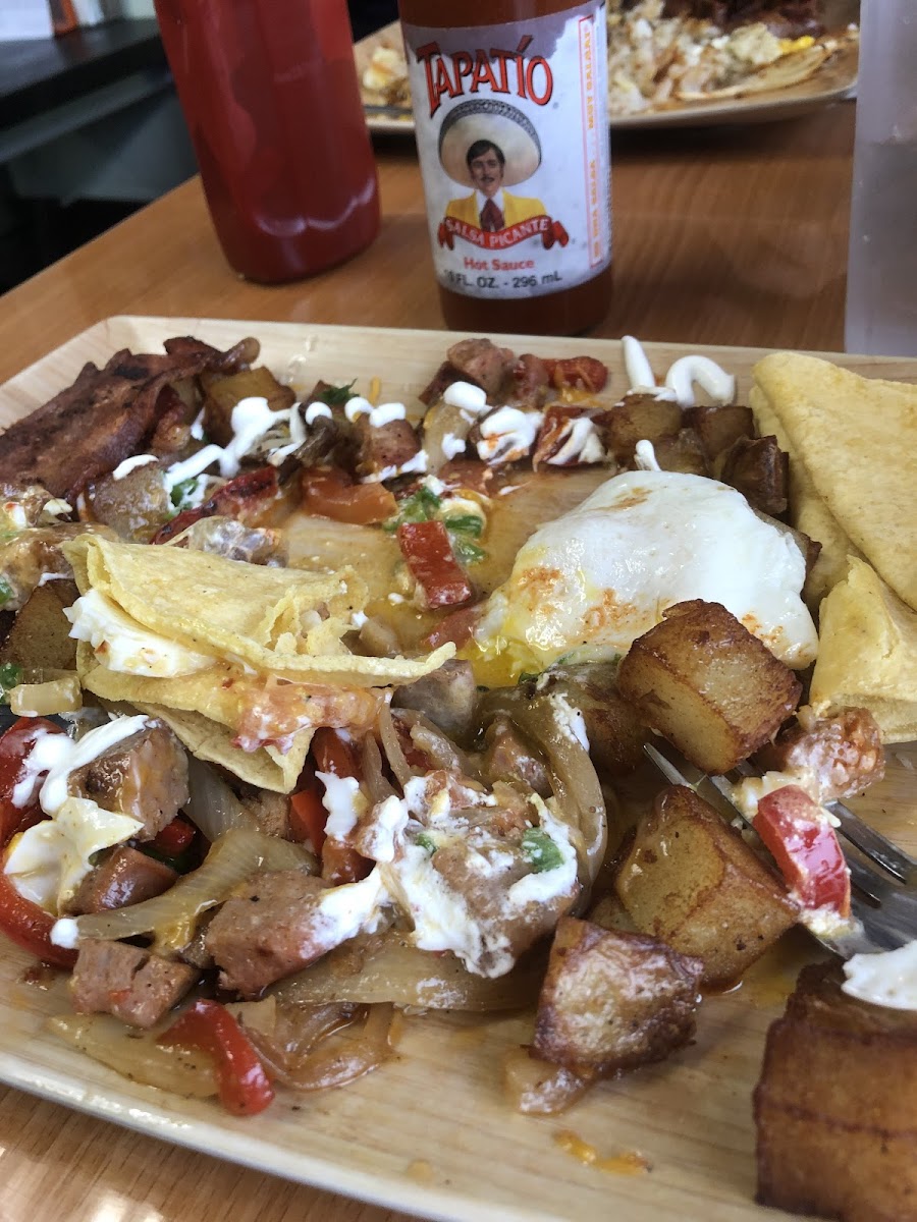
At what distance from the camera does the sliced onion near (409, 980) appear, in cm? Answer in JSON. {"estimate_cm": 32.1}
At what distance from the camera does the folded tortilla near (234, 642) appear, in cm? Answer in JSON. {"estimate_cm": 35.8}
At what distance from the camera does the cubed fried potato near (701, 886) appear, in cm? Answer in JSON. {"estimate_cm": 32.0}
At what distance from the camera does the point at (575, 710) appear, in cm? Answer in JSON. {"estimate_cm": 36.0}
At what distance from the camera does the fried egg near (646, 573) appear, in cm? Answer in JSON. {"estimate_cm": 39.9}
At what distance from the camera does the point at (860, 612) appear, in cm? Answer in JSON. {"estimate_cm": 36.6}
